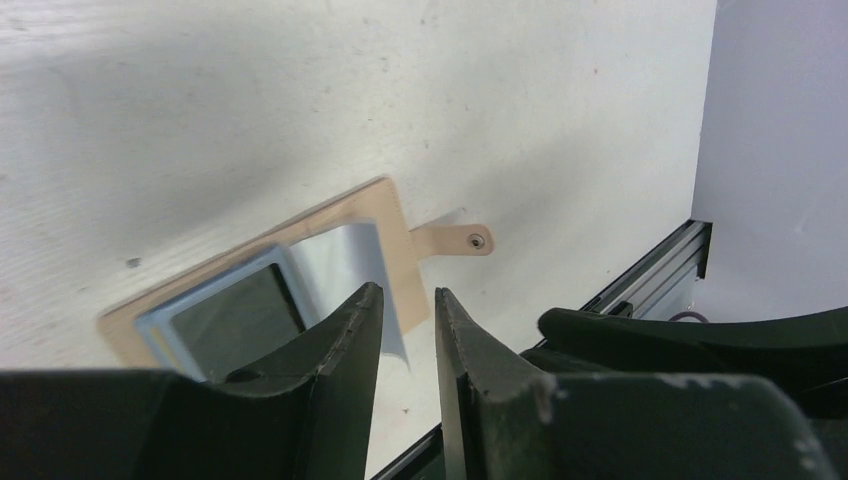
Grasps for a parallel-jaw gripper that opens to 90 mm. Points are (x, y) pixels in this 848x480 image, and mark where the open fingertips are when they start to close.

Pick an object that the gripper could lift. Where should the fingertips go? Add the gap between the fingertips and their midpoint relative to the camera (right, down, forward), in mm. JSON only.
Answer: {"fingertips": [[459, 261], [460, 206]], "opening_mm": 40, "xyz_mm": [26, -7, 293]}

